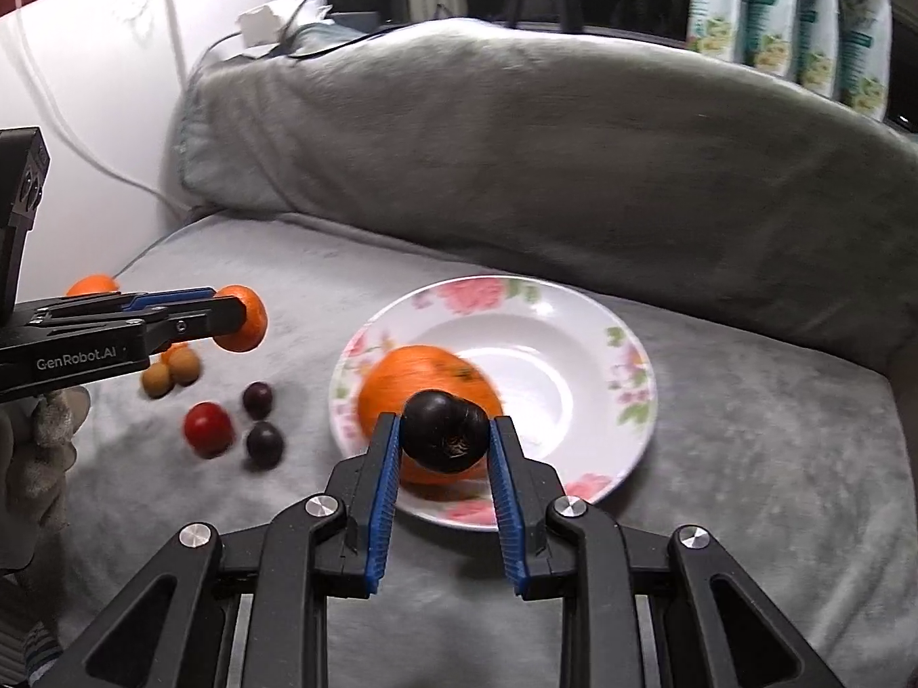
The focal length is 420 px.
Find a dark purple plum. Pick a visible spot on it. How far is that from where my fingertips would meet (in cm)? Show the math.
Where the fingertips would meet: at (442, 436), depth ≈ 12.9 cm
Dark purple plum: at (445, 432), depth ≈ 11.7 cm
Ahead = object depth - fingertip depth = 11.7 - 12.9 = -1.2 cm
Right of the fingertips ≈ 0.1 cm
Down from the fingertips ≈ -0.4 cm
Distance = √(ahead² + right² + down²) = √((-1.2)² + 0.1² + (-0.4)²) = 1.3 cm
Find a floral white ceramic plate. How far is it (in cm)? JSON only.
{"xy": [572, 327], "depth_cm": 26.0}
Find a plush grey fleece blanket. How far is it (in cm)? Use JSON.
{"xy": [743, 435], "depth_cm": 20.0}
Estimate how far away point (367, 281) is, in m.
0.351
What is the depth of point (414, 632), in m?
0.144
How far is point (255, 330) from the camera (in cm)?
20.6
